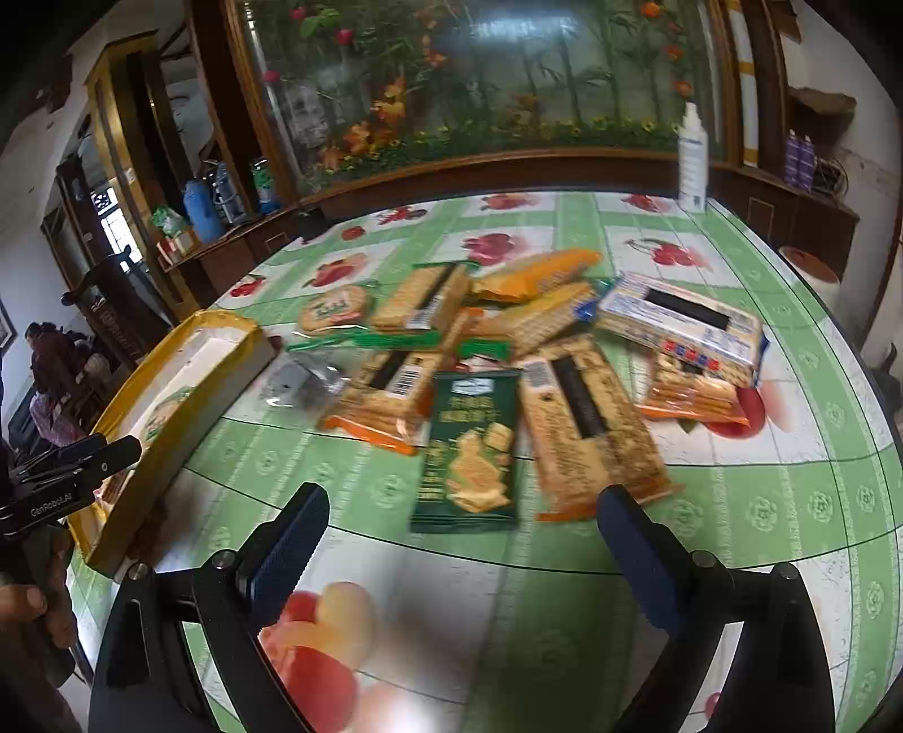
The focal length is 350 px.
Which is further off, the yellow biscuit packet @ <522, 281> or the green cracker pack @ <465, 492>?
Looks like the yellow biscuit packet.
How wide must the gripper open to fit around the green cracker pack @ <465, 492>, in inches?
It's about 1.7 inches across.
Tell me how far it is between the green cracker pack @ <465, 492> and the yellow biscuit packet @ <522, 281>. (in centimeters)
Roughly 15.0 centimeters in a straight line.
